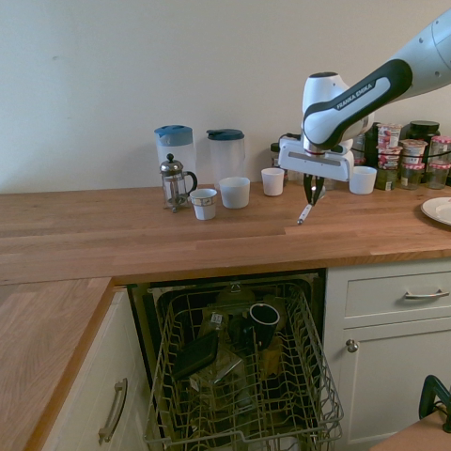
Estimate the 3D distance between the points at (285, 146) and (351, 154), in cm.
17.0
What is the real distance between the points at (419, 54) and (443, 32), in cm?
4.6
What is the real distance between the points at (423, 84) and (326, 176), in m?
0.362
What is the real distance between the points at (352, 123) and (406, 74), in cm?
12.9
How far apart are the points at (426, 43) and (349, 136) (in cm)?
22.8
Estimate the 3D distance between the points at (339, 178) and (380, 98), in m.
0.305
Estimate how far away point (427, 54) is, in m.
0.626
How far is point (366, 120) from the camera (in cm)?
81.5
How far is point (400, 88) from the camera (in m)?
0.650
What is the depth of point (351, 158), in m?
0.932
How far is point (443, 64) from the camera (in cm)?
62.1
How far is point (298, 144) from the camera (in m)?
0.960
